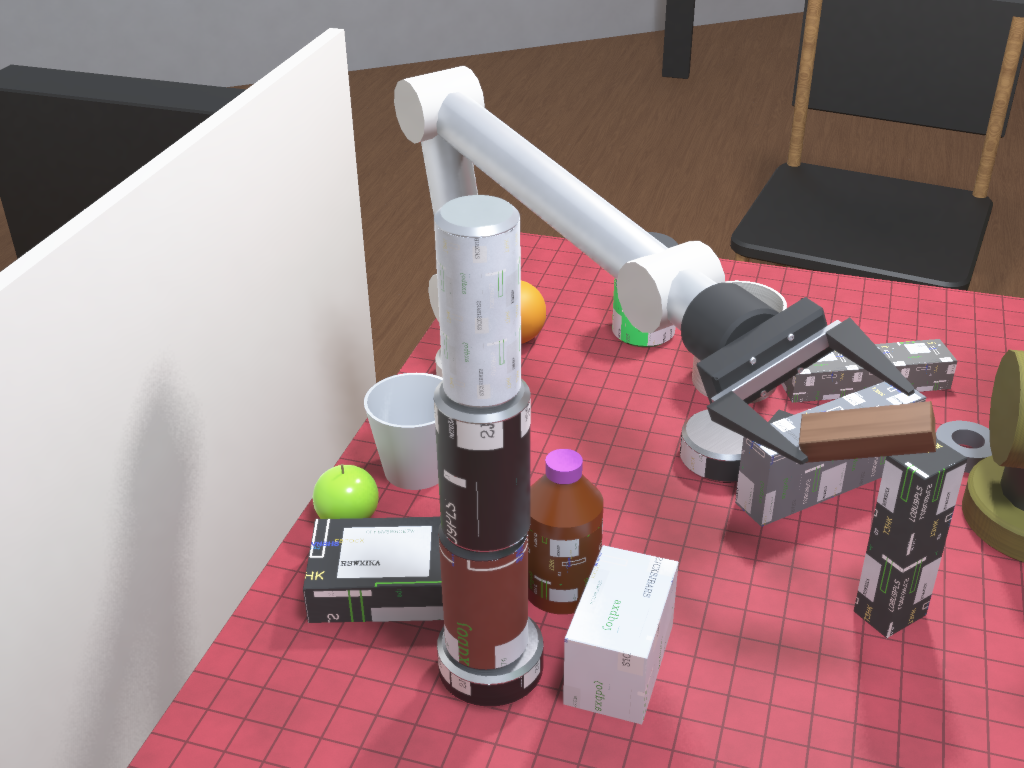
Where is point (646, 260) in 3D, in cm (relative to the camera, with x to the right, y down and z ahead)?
(11.1, -10.2, 98.2)

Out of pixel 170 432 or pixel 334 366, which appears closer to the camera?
pixel 170 432

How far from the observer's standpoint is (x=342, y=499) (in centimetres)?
107.4

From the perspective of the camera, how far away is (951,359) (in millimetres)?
1268

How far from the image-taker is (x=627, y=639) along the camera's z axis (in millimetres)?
890

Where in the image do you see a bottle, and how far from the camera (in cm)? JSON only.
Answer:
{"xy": [563, 534], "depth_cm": 96.4}

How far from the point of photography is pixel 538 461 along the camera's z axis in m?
1.191

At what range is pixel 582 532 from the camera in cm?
96.8

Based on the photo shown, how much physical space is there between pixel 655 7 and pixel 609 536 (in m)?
3.936

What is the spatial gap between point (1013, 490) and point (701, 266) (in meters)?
0.364

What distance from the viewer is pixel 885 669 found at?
96.1 cm

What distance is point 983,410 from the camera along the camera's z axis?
1.255 meters

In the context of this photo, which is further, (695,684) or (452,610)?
(695,684)

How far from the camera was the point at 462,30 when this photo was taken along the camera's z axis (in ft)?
14.537

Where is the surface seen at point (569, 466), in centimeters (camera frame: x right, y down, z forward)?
(4.6, 6.7, 95.6)

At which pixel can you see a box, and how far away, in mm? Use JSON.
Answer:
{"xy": [374, 570], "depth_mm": 1004}

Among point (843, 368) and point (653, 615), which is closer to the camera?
point (653, 615)

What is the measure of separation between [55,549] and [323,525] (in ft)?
0.875

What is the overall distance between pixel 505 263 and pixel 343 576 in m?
0.384
